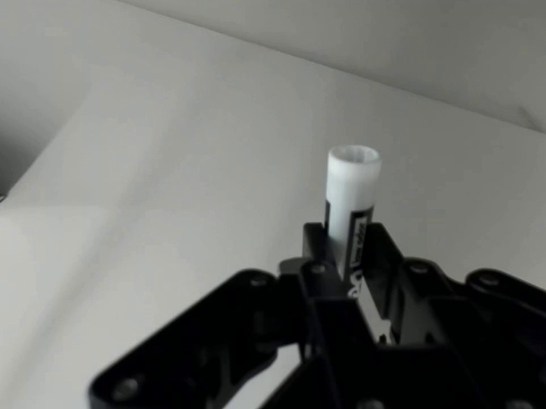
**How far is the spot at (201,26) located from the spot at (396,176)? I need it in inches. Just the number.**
10.7

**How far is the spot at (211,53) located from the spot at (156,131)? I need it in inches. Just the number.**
4.7

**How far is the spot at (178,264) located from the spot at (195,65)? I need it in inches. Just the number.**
8.2

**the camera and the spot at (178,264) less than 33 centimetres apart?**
yes

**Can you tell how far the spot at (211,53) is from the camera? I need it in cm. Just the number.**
39.1

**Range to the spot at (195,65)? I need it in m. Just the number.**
0.376

